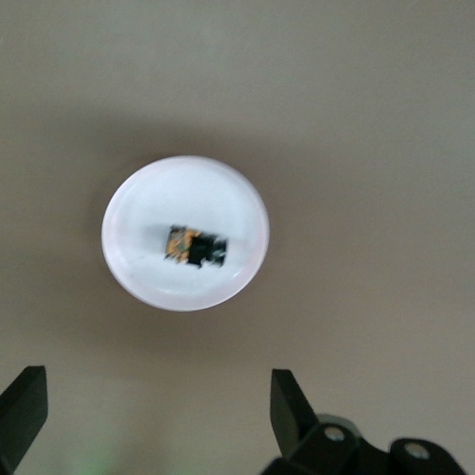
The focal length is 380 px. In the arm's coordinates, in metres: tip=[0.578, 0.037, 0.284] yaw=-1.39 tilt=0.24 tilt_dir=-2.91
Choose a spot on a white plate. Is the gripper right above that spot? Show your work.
White plate: at (199, 193)
Where the gripper would land: (172, 204)
Gap right in the picture: about 0.030 m
Gap up in the picture: about 0.013 m
Picture right, in the arm's axes = (cos(yaw), sin(yaw)) = (cos(-1.39), sin(-1.39)) = (0.180, -0.984)
Picture up, in the arm's axes = (-sin(yaw), cos(yaw)) = (0.984, 0.180)
Move = gap right * picture right + gap up * picture up = 0.030 * (0.180, -0.984) + 0.013 * (0.984, 0.180) = (0.018, -0.027) m
New position = tip + move = (0.578, 0.037) + (0.018, -0.027) = (0.596, 0.010) m
Length of the move = sqrt(0.018^2 + (-0.027)^2) = 0.032 m
Lined up (within 0.02 m)? 0.032 >= 0.02, so no
